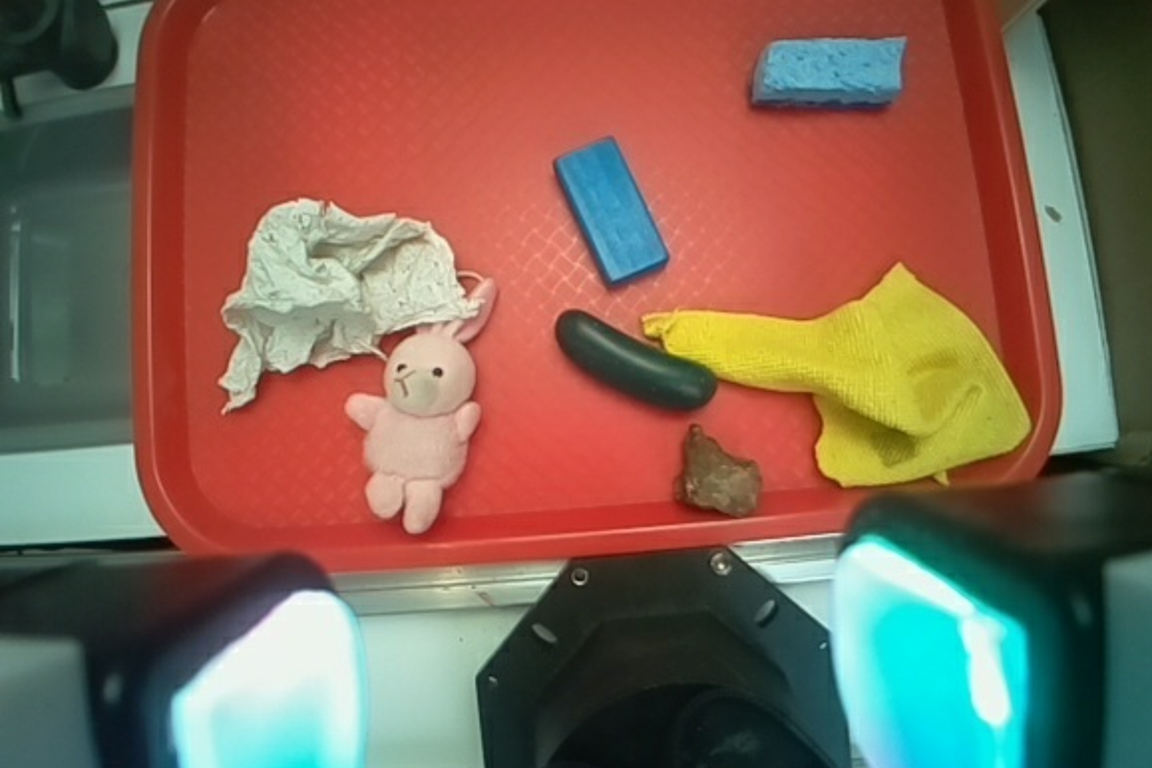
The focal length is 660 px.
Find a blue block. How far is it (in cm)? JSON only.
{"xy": [609, 209], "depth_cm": 27.9}
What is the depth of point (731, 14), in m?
0.308
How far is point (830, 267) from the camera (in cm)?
29.7
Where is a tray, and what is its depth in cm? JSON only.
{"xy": [400, 50], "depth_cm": 30.2}
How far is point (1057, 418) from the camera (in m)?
0.286
